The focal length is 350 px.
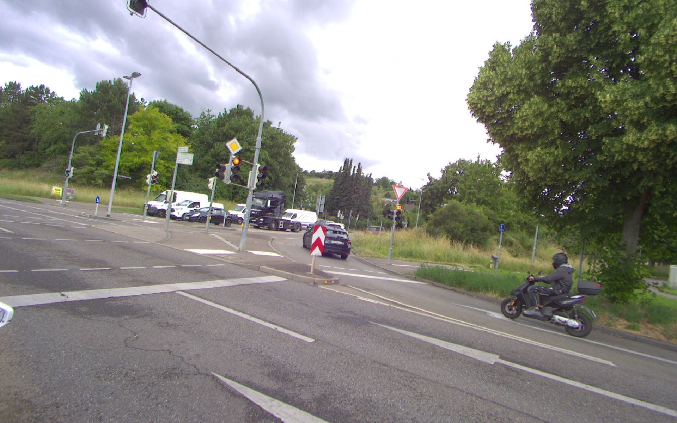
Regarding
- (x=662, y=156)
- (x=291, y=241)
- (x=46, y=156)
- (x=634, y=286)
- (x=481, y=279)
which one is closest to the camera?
(x=662, y=156)

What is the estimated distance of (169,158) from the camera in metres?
51.8

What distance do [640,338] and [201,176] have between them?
56070 mm

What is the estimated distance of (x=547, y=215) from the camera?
1239 centimetres

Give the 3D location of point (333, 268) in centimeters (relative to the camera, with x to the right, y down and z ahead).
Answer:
(-23, 166, 1275)

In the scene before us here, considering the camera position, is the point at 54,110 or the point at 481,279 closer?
the point at 481,279

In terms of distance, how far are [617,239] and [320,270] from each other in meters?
11.0

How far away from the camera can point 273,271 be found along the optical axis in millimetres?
8875

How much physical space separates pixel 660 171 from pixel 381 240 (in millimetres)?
18518

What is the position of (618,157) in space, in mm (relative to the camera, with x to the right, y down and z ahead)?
(6578, -1442, 8231)

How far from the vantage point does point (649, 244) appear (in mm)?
11635

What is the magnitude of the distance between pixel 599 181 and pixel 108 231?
16.6m

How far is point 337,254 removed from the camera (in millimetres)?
16267

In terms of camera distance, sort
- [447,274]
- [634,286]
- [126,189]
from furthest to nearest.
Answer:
1. [126,189]
2. [447,274]
3. [634,286]

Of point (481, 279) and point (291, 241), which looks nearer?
point (481, 279)

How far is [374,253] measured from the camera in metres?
21.3

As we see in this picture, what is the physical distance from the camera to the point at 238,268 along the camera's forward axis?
359 inches

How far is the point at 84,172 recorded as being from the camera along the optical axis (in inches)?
1709

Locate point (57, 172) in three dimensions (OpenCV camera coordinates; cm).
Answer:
(-4260, -704, 5243)

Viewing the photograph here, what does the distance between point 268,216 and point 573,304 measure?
2823 centimetres

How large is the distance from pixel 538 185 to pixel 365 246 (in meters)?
14.1

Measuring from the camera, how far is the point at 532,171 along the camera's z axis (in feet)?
31.3

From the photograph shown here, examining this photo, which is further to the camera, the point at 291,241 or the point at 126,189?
the point at 126,189
